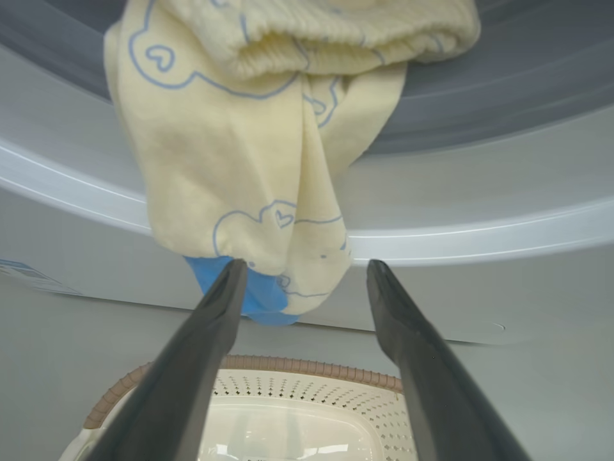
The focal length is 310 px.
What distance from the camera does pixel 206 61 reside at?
4.18 inches

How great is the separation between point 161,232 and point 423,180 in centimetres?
13.4

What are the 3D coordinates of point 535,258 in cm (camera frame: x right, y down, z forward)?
(13.7, 1.7, 18.2)

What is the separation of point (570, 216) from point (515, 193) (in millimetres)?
32

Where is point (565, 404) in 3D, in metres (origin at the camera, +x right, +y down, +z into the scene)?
(0.354, 0.239, 0.411)

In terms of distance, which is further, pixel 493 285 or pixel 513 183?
pixel 493 285

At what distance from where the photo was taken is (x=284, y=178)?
0.128m

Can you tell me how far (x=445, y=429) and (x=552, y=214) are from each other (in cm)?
15.8

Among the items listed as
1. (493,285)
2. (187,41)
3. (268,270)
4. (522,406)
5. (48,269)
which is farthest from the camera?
(522,406)

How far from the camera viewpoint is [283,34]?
104mm

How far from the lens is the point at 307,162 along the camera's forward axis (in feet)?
0.422

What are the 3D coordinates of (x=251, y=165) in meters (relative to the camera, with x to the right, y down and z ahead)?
(-0.021, -0.025, 0.121)

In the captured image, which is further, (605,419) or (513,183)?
(605,419)

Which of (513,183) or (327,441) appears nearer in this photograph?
(513,183)

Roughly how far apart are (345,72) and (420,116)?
0.036m

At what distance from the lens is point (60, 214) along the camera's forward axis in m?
0.184

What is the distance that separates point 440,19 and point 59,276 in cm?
39.4

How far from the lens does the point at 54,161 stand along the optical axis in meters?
0.165

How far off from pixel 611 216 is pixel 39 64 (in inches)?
10.63

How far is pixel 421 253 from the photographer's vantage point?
20.1 cm

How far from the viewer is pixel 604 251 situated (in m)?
0.168

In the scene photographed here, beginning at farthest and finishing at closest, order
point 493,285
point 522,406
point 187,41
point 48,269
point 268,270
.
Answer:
point 522,406 → point 48,269 → point 493,285 → point 268,270 → point 187,41

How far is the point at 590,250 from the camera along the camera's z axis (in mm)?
168
